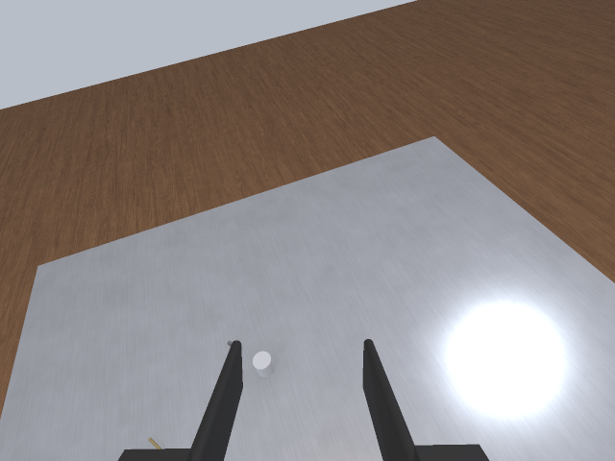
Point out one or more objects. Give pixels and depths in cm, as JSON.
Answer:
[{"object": "cap", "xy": [263, 364], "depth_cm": 48.9}]

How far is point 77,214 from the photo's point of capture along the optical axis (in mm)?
2346

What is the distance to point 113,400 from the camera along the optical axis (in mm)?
512

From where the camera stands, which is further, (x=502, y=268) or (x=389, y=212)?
(x=389, y=212)

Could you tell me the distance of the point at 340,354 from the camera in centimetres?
51.5

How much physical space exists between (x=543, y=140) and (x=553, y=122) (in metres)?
0.238

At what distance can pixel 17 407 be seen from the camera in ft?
1.713

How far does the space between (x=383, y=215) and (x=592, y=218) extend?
5.492 ft

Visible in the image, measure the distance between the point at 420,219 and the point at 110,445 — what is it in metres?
0.596

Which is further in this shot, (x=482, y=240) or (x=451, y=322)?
(x=482, y=240)

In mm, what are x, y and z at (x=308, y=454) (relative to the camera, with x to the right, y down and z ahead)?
(2, 271, 434)

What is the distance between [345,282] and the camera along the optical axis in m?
0.599

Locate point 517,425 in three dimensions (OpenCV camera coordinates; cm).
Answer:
(25.0, 23.3, 42.7)

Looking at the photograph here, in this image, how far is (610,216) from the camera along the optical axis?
5.837 ft

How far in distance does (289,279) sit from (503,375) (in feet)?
1.111

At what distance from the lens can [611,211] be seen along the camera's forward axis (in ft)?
5.902

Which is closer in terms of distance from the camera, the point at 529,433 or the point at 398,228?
the point at 529,433

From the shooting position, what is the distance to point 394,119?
8.692 ft
